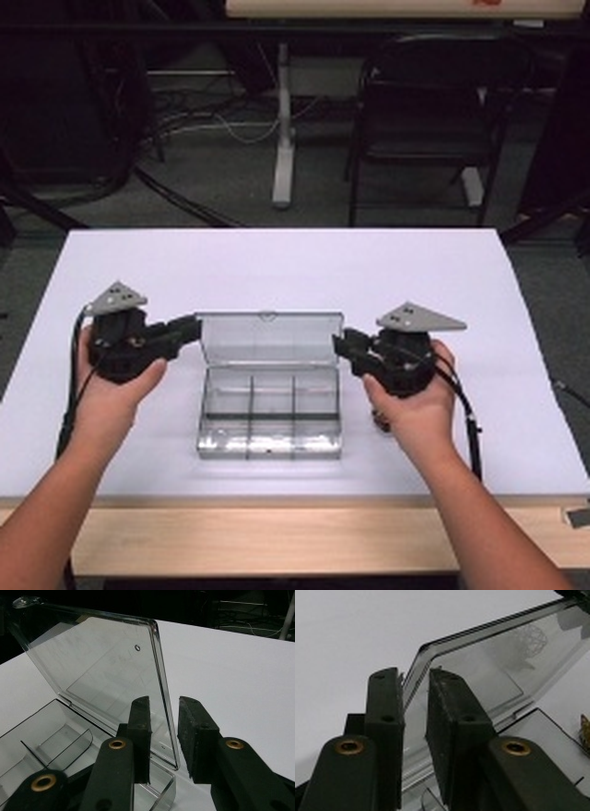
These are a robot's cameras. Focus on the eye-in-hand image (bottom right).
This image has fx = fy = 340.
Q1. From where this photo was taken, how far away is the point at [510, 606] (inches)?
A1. 20 in.

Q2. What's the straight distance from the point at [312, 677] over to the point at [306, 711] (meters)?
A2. 0.04 m.

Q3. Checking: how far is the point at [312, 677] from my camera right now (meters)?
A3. 0.29 m.

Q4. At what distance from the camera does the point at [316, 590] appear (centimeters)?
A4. 38 cm.

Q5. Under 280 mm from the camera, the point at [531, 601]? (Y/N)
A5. N.

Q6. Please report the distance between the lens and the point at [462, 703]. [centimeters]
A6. 8 cm.

